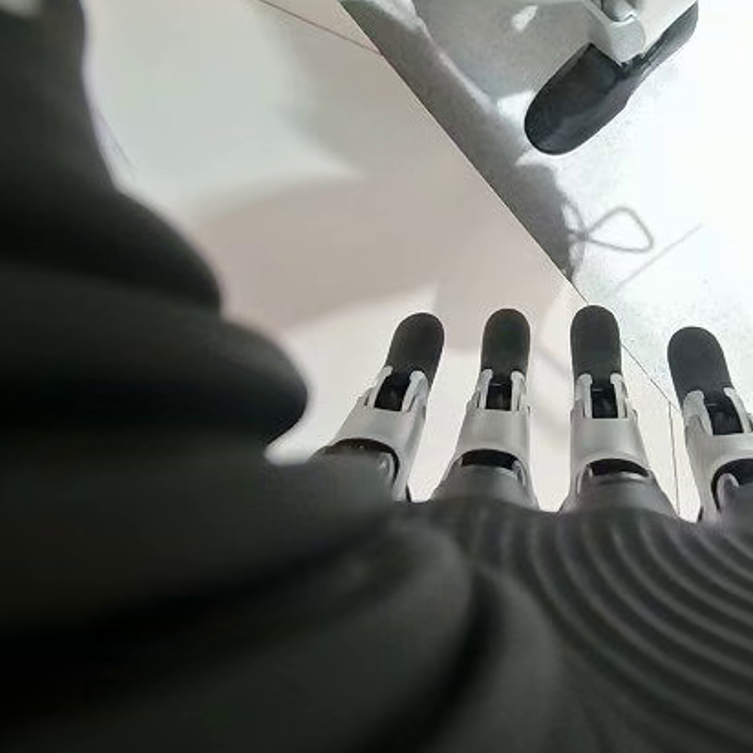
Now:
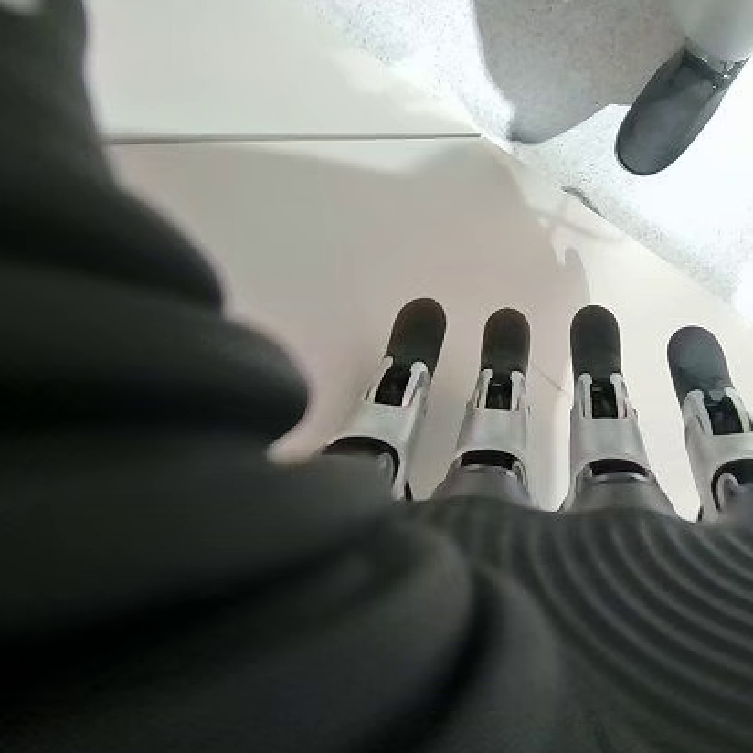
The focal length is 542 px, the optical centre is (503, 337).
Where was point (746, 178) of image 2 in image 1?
[637, 182]
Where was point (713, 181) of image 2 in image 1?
[607, 178]
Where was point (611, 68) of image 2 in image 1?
[534, 38]
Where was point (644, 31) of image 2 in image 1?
[571, 10]
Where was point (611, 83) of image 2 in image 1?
[532, 52]
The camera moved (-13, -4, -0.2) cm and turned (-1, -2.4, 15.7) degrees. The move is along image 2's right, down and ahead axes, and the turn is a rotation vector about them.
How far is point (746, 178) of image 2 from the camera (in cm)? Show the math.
Same point in image 1: (637, 182)
Lens distortion: small
Without the rotation = (637, 182) rotated by (1, 2.4, -15.7) degrees = (613, 136)
Parallax in x = 613 − 746 = -133 px
Pixels from centre = 613 − 503 = 110 px
Depth = (focal length × move right − pixels from centre × move ahead) / parallax = (542 × (-13) − 110 × (-0.2)) / (-133) = (-7046 − (-22)) / (-133) = -7024 / (-133) = 52.8 cm
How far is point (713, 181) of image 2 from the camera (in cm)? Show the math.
Same point in image 1: (607, 178)
Lens distortion: small
Without the rotation = (607, 178) rotated by (1, 2.4, -15.7) degrees = (582, 141)
Parallax in x = 582 − 713 = -131 px
Pixels from centre = 582 − 503 = 79 px
Depth = (focal length × move right − pixels from centre × move ahead) / parallax = (542 × (-13) − 79 × (-0.2)) / (-131) = (-7046 − (-15.8)) / (-131) = -7030.2 / (-131) = 53.7 cm
